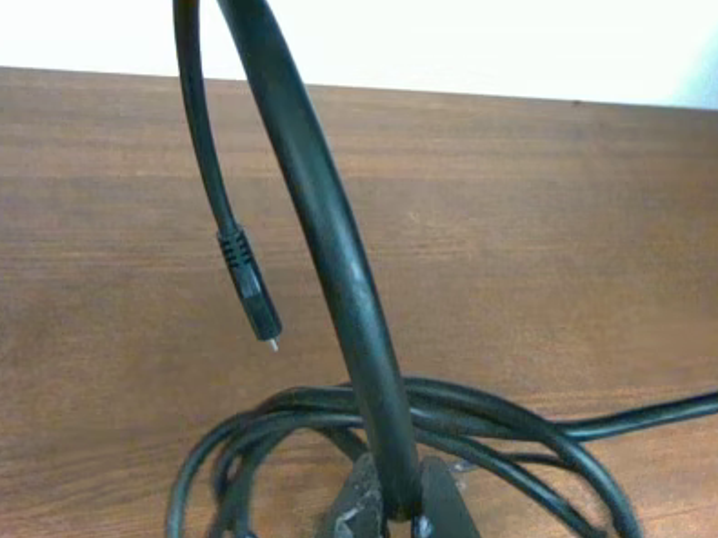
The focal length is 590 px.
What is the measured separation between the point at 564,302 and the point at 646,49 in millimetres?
383

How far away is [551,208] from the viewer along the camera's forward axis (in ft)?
1.93

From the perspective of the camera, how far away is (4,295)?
0.42 metres

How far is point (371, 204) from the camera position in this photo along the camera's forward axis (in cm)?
54.5

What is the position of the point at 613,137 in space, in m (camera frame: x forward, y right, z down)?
(0.692, 0.309, -0.160)

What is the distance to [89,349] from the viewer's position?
0.41m

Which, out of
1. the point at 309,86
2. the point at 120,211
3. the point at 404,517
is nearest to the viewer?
the point at 404,517

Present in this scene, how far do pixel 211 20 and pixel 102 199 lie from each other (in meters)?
0.21

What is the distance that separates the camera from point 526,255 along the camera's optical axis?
0.54 m

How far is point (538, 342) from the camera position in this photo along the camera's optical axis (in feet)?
1.57

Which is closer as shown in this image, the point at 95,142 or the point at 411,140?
the point at 95,142

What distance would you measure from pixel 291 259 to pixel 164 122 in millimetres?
194

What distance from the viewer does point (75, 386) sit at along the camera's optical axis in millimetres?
392

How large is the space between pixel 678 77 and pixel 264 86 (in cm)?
81.6

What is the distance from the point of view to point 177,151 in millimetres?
543

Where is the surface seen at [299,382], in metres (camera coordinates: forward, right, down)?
(0.419, -0.041, 0.080)

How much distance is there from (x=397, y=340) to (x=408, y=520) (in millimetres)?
383

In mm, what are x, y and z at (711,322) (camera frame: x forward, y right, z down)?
(525, 332, 50)

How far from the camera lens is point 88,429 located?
1.235 ft

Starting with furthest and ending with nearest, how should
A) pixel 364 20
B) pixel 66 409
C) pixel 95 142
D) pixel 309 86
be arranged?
1. pixel 309 86
2. pixel 364 20
3. pixel 95 142
4. pixel 66 409

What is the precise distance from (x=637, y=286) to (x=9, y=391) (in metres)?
0.51

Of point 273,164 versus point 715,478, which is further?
point 273,164

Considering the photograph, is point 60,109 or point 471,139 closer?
point 60,109
